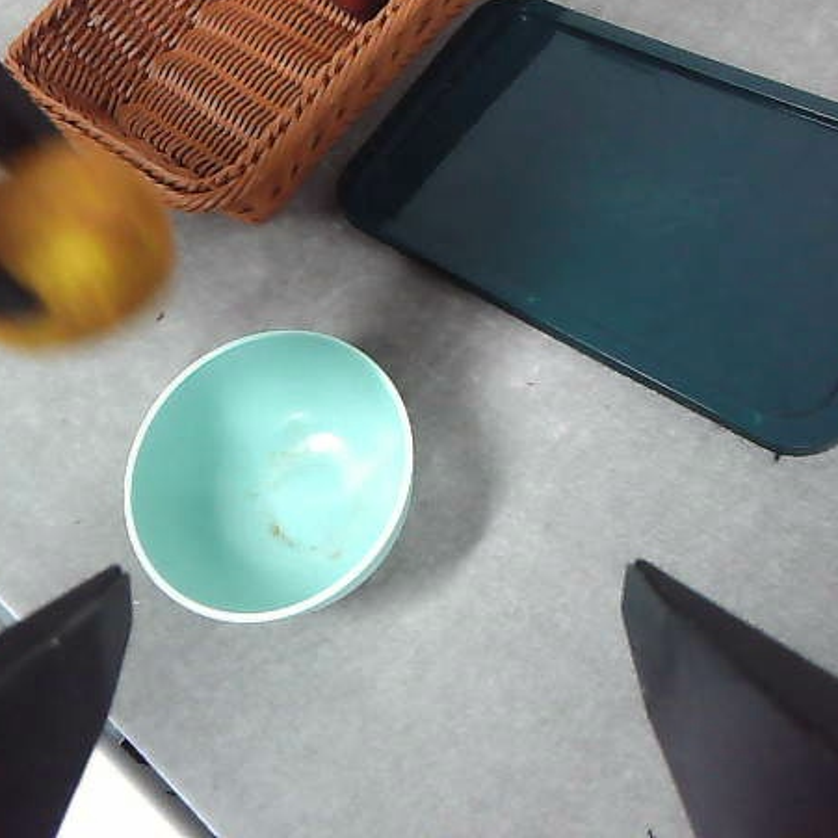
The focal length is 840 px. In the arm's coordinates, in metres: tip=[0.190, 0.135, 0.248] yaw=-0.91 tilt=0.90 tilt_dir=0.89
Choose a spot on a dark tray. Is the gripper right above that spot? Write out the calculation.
Dark tray: pixel (660, 207)
Spot straight below the gripper: (542, 745)
Offset right in the picture ~ 0.076 m
Offset up in the picture ~ 0.230 m
Picture right, in the arm's axes = (cos(yaw), sin(yaw)) = (cos(-0.91), sin(-0.91)) = (0.614, -0.790)
Picture up, in the arm's axes = (-sin(yaw), cos(yaw)) = (0.790, 0.614)
Move = offset right * picture right + offset up * picture up = 0.076 * (0.614, -0.790) + 0.230 * (0.790, 0.614) = (0.228, 0.081) m
New position = tip + move = (0.190, 0.135) + (0.228, 0.081) = (0.418, 0.216) m
Distance to move = sqrt(0.228**2 + 0.081**2) = 0.242 m
Lined up (within 0.02 m)? 0.242 >= 0.02, so no
